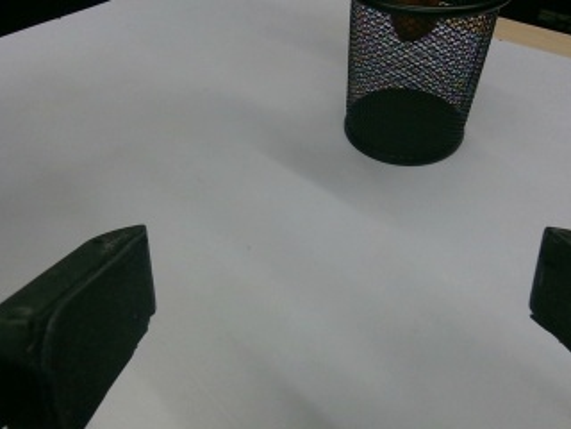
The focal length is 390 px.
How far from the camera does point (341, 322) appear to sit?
0.596 ft

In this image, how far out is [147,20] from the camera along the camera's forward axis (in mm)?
428

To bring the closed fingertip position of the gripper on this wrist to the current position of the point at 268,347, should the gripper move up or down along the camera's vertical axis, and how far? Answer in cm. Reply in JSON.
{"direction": "down", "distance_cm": 5.4}

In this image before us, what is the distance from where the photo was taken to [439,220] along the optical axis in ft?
0.707

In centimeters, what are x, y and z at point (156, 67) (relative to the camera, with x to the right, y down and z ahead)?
(-11.7, -13.4, 35.8)

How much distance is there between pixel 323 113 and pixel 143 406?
0.721 feet

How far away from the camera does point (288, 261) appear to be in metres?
0.207

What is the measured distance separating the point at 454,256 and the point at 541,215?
0.062 meters

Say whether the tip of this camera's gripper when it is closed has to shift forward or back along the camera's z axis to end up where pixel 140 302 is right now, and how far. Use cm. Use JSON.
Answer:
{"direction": "back", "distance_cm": 3.1}

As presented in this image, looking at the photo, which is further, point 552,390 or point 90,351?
point 552,390

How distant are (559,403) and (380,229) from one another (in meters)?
0.110

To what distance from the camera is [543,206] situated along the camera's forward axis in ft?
0.707

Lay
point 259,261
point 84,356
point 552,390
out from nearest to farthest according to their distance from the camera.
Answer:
point 84,356
point 552,390
point 259,261

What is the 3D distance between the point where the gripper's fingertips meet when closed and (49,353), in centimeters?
7.5

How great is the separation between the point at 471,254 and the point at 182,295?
5.96 inches

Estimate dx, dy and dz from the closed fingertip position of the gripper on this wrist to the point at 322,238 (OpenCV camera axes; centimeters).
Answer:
(0.6, 0.7, 10.3)

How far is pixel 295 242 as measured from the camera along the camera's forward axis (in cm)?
21.6

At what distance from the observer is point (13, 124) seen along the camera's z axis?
0.315 metres

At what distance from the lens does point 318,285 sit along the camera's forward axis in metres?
0.196

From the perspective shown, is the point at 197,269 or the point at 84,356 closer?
the point at 84,356

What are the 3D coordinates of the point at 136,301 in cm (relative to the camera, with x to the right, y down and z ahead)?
(-3.0, 1.7, 7.9)

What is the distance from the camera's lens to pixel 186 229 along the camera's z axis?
0.749 feet

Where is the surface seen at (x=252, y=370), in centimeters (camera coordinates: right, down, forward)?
(-1.4, 6.9, 17.1)

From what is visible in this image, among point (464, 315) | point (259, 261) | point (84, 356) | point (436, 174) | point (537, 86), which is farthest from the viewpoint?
point (537, 86)

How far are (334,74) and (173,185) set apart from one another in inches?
6.61

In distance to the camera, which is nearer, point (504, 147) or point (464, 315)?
point (464, 315)
